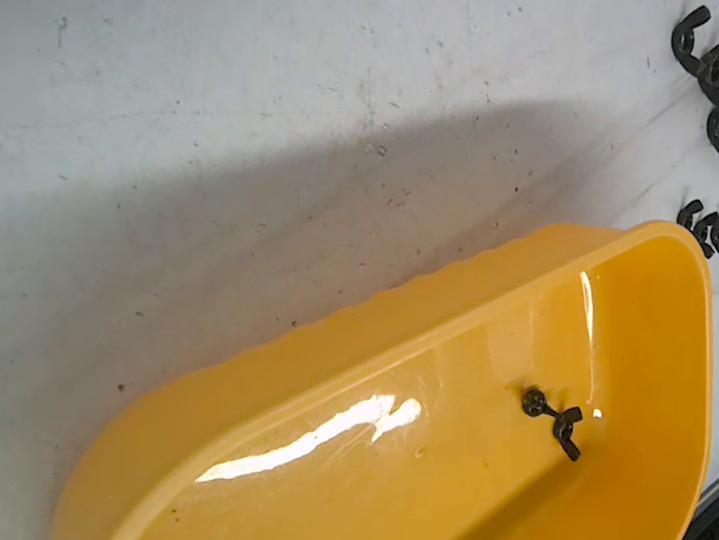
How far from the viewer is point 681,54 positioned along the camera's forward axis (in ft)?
1.023

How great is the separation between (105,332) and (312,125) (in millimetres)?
81

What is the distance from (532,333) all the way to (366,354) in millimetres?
127

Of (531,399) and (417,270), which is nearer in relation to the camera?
(417,270)

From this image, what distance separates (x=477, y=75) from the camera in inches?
10.05

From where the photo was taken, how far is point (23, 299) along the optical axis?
0.201m

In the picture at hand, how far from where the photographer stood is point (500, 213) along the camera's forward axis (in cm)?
27.8

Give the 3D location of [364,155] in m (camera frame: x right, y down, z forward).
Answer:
(0.004, -0.038, 0.238)

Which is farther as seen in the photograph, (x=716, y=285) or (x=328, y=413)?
(x=716, y=285)

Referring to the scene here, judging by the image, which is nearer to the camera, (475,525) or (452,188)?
(452,188)

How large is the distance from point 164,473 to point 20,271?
71 mm

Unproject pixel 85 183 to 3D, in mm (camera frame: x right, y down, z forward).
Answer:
(-67, -22, 201)

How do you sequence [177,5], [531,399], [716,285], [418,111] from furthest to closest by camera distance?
[716,285] > [531,399] > [418,111] > [177,5]

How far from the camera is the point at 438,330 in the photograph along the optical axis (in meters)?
0.187

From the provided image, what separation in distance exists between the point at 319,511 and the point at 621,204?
7.74 inches

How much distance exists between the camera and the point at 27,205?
7.72 inches

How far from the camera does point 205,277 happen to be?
22.2 centimetres

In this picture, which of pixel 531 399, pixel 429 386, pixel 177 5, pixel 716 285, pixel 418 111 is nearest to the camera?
pixel 177 5

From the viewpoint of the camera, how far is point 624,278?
0.274m

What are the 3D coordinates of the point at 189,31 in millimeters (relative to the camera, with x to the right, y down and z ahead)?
(-44, -63, 202)

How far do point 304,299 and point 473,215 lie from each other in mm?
76

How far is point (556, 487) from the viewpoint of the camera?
0.312 m

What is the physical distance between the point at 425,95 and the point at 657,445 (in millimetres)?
190
